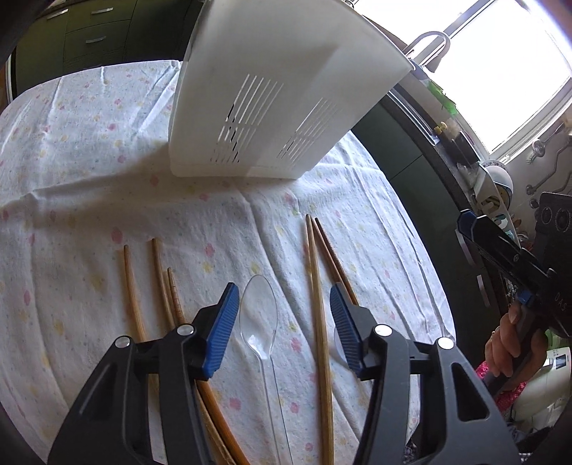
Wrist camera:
- What's the camera's distance to the surface at (326,289)?
- 0.179 m, roughly.
- how far apart the surface at (326,289) and the surface at (289,283)
- Looks like 0.037 m.
- For the log: distance between the surface at (117,154) and the surface at (159,201)?
- About 0.064 m, straight-line.
- What's the depth to the surface at (463,190)?
- I'd say 0.452 m.
- How far back from the lens is the surface at (289,283)?
- 0.163 m, roughly.
- Distance of the surface at (462,220) from the lens?
- 0.119 m or so.
